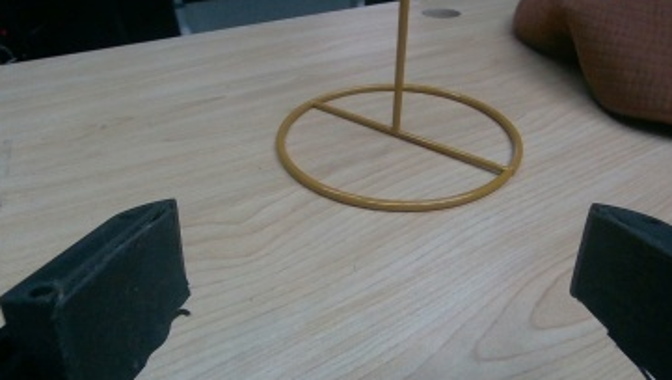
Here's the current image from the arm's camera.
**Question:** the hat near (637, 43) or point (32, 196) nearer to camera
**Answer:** point (32, 196)

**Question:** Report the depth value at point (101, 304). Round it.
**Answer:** 6 cm

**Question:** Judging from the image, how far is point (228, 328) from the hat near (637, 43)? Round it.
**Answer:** 32 cm

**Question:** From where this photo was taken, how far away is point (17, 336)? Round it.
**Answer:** 6 cm

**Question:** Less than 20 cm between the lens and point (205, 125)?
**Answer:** no

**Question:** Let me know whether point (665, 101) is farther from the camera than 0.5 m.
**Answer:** no

